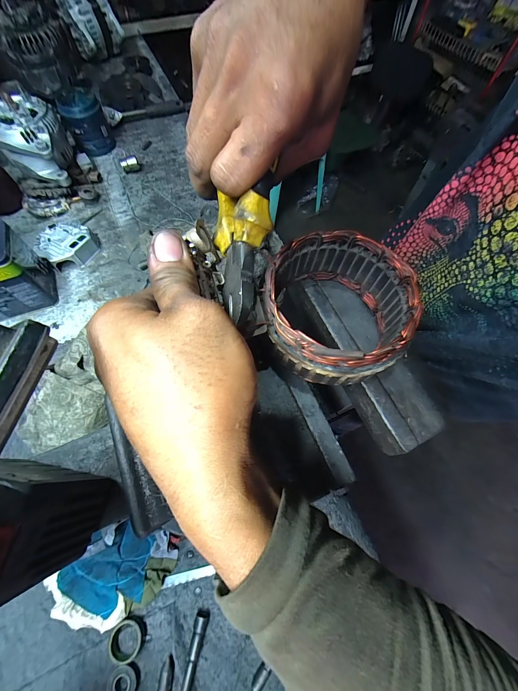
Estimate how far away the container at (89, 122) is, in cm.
66.6
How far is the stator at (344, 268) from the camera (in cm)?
21.1
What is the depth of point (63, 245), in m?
0.538
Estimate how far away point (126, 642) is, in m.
0.336
